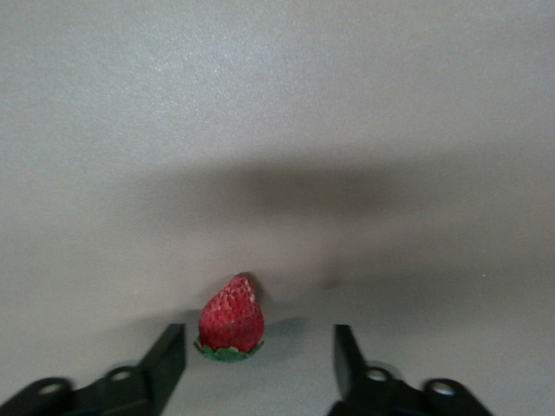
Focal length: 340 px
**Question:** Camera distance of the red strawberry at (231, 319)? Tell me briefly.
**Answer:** Maybe 143mm.

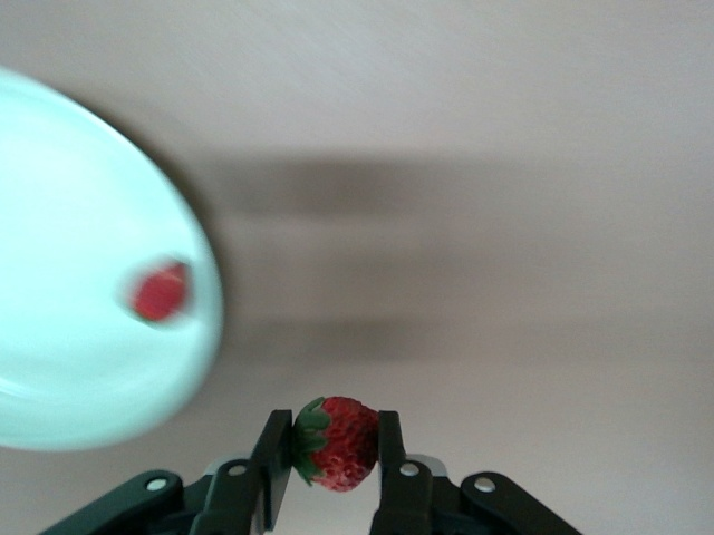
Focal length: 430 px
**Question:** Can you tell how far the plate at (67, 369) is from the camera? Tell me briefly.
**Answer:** The camera is 251mm from the plate at (67, 369).

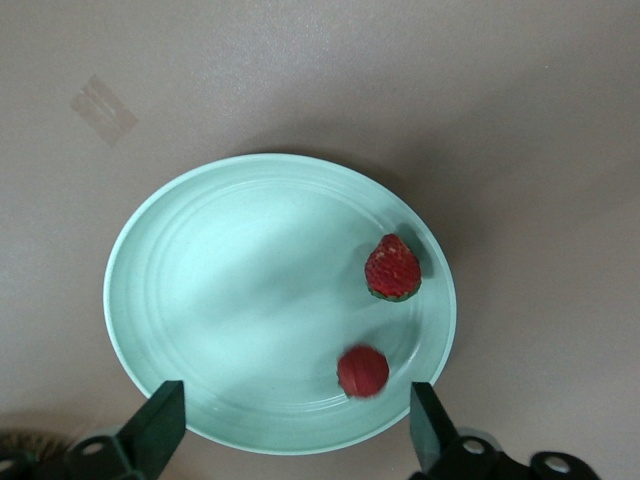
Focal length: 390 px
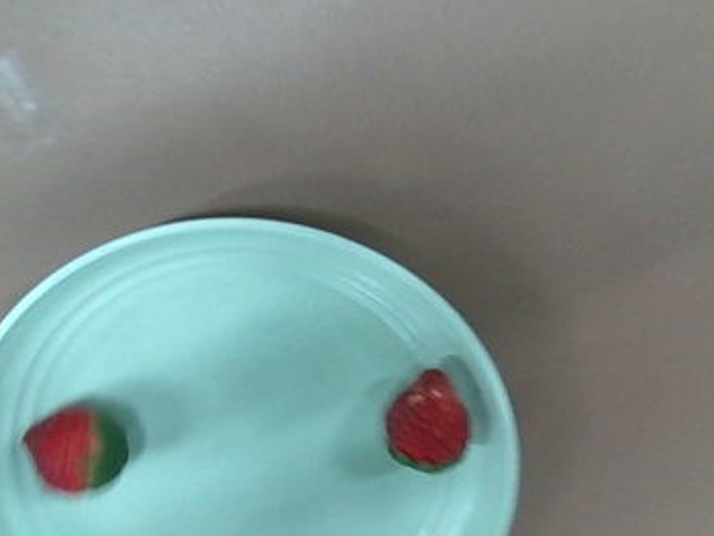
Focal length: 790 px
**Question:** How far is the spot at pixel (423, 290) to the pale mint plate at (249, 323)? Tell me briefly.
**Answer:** Around 63mm, point to point.

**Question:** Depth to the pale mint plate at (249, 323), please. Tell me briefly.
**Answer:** The pale mint plate at (249, 323) sits about 278mm away.

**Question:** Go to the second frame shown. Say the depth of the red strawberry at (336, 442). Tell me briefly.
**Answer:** 139mm, roughly.

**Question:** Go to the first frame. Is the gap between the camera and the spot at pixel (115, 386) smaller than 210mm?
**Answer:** Yes.

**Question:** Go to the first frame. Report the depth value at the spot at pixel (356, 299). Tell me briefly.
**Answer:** That's 165mm.

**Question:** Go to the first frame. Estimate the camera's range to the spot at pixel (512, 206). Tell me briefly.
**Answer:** It's about 157mm away.

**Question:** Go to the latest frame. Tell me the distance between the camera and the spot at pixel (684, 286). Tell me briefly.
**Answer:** 296mm, roughly.

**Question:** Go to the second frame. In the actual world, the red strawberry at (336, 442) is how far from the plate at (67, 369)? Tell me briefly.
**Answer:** Somewhere around 199mm.

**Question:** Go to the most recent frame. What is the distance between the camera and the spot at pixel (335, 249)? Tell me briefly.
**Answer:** Its depth is about 258mm.

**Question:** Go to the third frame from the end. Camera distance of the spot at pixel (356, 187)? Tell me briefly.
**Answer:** Its depth is about 230mm.

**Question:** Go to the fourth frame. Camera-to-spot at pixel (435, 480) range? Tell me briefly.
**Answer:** The camera is 297mm from the spot at pixel (435, 480).

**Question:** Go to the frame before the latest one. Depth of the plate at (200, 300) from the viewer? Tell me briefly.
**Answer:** It's about 236mm away.

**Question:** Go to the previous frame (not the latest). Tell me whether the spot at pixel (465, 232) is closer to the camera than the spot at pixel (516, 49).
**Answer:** No.

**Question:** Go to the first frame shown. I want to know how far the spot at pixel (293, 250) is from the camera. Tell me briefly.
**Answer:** I'd estimate 158mm.

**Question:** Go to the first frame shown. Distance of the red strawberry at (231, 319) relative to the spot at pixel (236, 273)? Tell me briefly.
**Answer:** I get 24mm.

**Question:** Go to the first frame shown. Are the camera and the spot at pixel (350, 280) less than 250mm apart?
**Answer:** Yes.

